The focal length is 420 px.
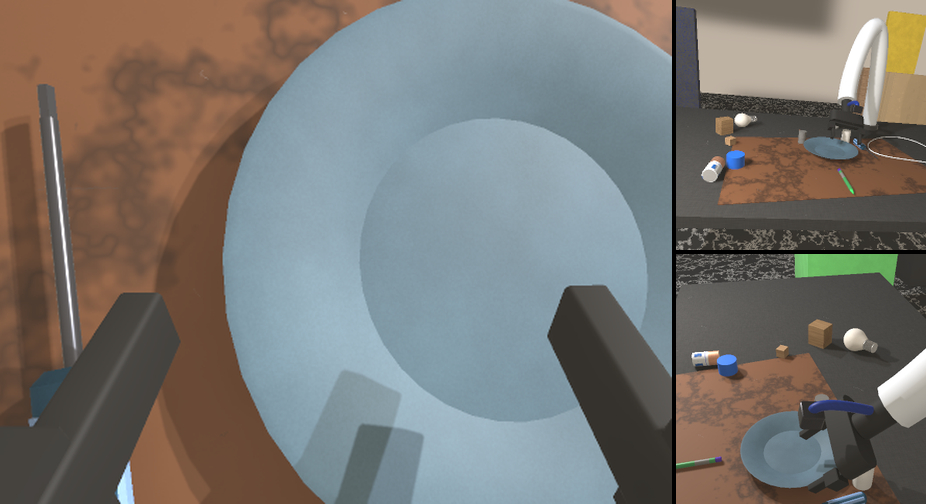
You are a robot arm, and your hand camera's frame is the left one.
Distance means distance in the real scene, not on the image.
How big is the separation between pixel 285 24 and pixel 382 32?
0.037m

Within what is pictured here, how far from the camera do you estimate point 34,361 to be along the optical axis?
11.9 cm

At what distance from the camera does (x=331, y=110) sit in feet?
0.408

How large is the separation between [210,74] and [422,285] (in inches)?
3.76

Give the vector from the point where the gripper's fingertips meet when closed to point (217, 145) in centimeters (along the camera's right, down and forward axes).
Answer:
(-4.3, -4.8, 4.0)

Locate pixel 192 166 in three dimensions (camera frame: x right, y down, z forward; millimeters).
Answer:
(-44, -26, 132)

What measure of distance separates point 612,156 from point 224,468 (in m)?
0.159

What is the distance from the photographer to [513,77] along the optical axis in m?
0.137

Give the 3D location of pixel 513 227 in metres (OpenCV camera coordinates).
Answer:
(0.058, -0.008, 0.134)

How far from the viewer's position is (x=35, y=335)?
121 mm

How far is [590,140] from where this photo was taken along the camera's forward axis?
0.140 metres

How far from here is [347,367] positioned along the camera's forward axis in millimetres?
117

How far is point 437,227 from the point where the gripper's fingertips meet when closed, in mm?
51

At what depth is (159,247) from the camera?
127mm

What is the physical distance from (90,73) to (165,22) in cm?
2.9

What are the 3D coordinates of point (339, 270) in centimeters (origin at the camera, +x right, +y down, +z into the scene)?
(0.1, 0.6, 12.4)

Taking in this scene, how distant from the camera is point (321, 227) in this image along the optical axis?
0.123m

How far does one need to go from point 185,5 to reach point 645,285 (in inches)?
7.04

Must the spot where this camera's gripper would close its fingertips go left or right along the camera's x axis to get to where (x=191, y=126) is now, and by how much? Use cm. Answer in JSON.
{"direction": "left", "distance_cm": 5.1}

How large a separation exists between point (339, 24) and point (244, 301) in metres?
0.101

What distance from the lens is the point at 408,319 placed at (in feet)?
0.414
